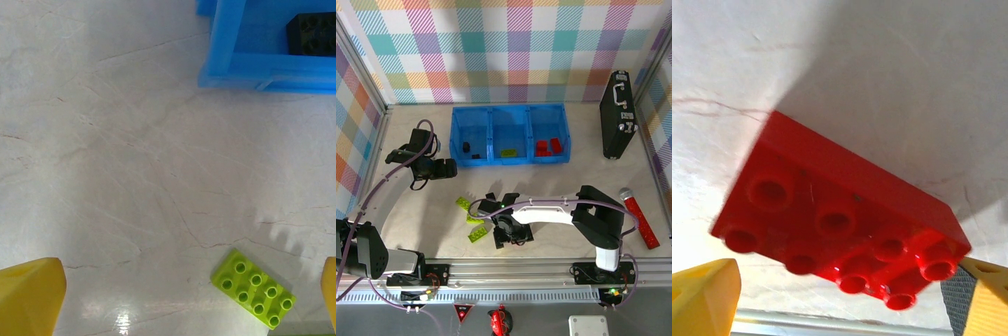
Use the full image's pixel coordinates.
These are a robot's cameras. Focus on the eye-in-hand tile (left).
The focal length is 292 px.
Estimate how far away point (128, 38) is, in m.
0.214
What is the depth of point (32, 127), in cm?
20.7
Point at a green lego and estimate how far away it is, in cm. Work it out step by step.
Location: (254, 288)
Edges: (220, 263), (285, 314)
Size in the image = sqrt((285 - 220)^2 + (314 - 263)^2) = 83 px
Physical size: about 6.6 cm
Depth = focal length * physical size / size in the image = 292 * 6.6 / 83 = 23.2 cm
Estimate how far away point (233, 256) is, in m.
0.223
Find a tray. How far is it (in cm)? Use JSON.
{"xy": [291, 66], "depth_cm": 17.3}
